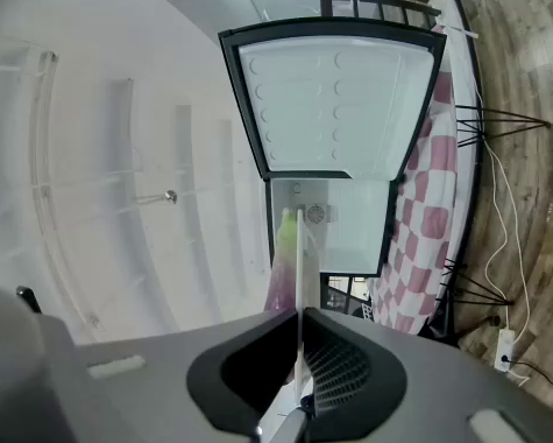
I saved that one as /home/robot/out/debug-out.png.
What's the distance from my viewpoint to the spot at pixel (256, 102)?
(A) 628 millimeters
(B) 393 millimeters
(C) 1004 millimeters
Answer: B
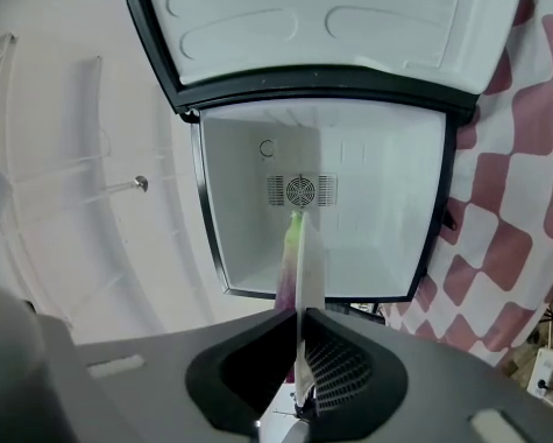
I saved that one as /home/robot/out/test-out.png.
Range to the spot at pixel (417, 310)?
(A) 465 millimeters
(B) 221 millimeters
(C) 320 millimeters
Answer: C
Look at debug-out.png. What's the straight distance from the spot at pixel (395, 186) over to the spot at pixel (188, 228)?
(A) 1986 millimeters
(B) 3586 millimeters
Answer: B
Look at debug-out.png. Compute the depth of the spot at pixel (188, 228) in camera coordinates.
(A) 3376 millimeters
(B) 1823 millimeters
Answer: A
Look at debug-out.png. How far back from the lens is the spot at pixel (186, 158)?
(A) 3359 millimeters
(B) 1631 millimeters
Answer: A
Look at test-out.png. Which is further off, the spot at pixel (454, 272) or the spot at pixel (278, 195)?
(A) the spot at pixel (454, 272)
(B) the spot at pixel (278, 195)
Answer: B
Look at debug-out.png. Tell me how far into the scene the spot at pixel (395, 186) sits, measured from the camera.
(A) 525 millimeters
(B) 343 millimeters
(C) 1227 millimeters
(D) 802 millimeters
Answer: A
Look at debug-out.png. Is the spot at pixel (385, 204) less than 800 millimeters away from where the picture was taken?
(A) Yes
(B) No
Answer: A
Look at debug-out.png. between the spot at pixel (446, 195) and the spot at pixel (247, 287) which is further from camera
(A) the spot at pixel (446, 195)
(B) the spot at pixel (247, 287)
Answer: B
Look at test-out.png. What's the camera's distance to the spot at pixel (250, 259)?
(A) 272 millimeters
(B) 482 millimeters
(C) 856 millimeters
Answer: B
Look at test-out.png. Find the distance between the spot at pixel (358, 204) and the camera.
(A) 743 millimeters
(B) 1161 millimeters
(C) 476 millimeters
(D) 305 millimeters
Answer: C
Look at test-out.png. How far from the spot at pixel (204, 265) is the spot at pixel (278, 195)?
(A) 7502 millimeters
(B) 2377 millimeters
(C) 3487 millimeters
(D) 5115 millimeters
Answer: C
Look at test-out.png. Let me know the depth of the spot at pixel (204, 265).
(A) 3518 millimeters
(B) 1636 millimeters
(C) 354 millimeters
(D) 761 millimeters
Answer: A
